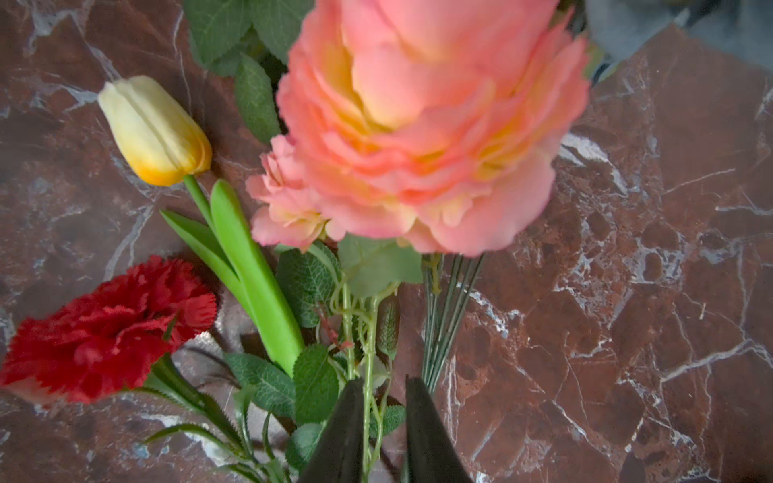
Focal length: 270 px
- To keep the pink flower at column 433, row 96 from colliding with the red carnation, which sideways direction in the image should it not be moved, left or right?
- left
- Taking error as where the robot ended minus where it should be, in image x increasing rightward: if it should be at the pink flower at column 433, row 96 but ended at the red carnation, is the error negative or positive?
- negative
- If the two were slid sideways, each keeping its distance from the camera, until they overlapped in the picture, which of the pink flower at column 433, row 96 or the red carnation would be on top?
- the pink flower
- Suppose a sound pulse were emitted from the camera. Which would it hit sooner, the pink flower at column 433, row 96 or the red carnation?
- the pink flower
